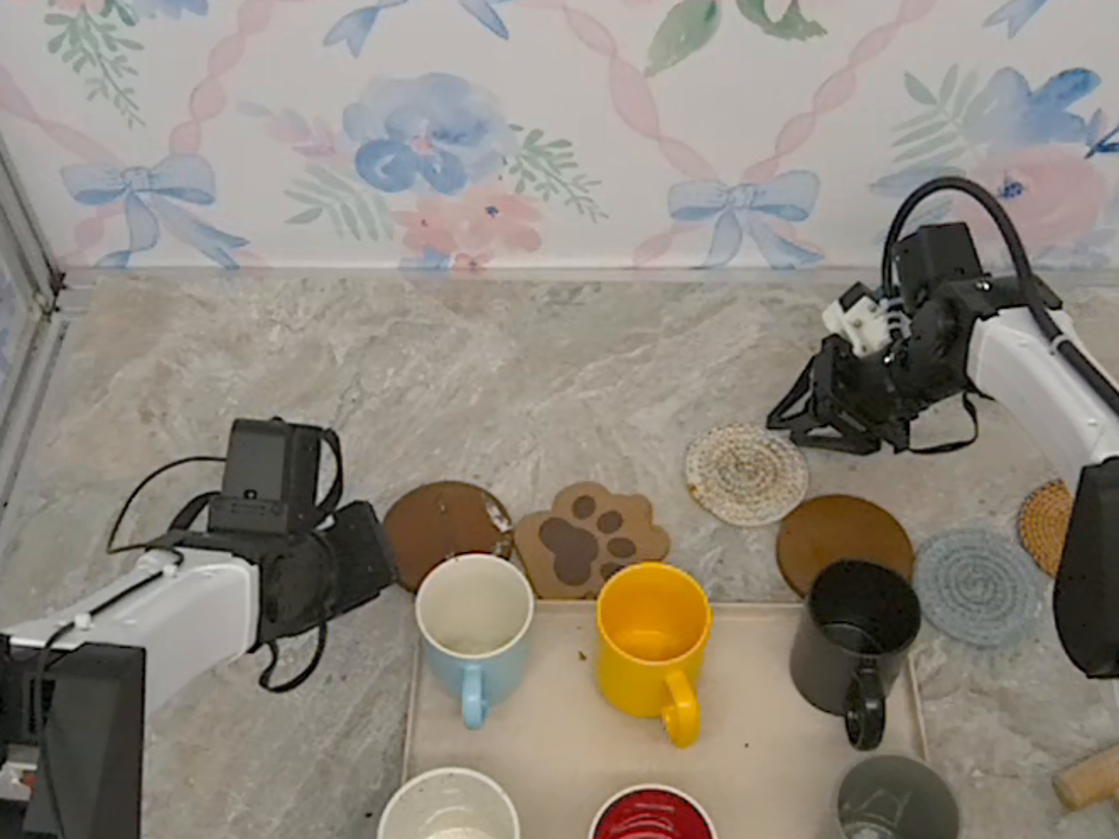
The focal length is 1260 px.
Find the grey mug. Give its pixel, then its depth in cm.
(885, 826), 87.2 cm
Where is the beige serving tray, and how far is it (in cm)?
(562, 736), 94.0 cm
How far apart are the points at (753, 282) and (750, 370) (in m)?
0.113
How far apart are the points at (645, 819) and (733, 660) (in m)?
0.179
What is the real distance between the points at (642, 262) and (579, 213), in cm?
8.7
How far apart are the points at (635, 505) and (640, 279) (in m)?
0.282
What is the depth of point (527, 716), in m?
0.951
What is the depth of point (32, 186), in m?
1.180
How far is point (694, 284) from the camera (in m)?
1.229
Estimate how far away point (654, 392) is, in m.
1.145
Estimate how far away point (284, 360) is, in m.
1.164
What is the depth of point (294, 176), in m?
1.175
